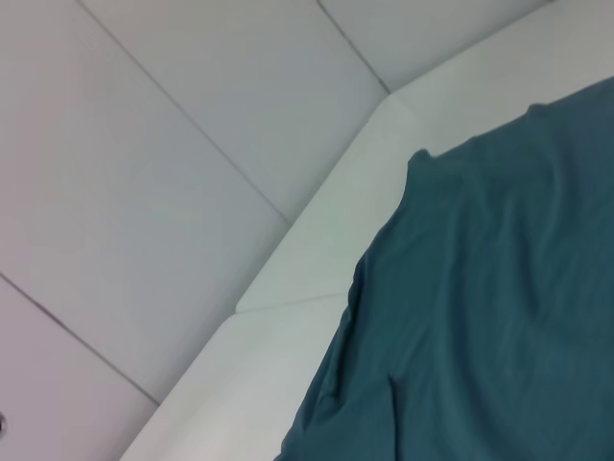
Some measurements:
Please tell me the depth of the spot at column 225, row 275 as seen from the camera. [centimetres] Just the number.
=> 99.5
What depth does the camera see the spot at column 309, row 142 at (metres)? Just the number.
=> 1.123
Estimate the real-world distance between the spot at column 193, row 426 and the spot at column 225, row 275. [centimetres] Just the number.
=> 31.6
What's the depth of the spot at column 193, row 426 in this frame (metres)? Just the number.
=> 0.728
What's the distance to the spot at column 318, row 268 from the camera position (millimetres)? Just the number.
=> 809
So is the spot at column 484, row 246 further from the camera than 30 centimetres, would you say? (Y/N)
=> Y
